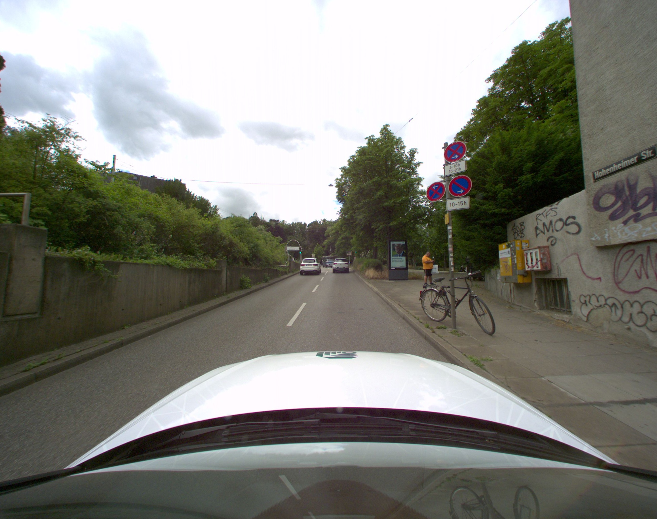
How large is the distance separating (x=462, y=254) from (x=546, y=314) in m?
5.10

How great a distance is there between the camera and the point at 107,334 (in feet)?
15.4

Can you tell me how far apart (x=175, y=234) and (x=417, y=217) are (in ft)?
46.2

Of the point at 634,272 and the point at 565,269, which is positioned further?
the point at 565,269

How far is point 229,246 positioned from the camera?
39.5 feet

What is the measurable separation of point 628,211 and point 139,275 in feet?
29.2

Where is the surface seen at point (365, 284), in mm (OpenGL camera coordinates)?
(1940, -1576, -14804)

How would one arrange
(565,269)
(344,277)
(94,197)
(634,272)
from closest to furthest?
(634,272), (565,269), (94,197), (344,277)

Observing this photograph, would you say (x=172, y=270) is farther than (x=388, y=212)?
No

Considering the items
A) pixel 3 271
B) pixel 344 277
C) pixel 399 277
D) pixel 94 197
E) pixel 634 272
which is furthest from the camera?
pixel 344 277

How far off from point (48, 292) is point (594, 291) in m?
8.77

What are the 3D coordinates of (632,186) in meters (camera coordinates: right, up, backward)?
(4.27, 1.01, -3.51)

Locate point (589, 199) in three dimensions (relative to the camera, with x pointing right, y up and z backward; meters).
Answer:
(4.26, 0.96, -4.09)

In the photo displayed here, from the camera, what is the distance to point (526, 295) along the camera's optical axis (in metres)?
6.02

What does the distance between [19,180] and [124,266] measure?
2.27 metres

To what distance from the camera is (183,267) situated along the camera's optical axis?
23.1 ft

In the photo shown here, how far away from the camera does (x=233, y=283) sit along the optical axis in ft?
35.1

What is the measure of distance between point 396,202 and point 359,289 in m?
6.46

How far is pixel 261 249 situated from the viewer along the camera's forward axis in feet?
48.3

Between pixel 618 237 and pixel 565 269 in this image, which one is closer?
pixel 618 237

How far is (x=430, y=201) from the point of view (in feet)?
17.1

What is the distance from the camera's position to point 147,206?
721 centimetres

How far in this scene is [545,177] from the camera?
5.82m
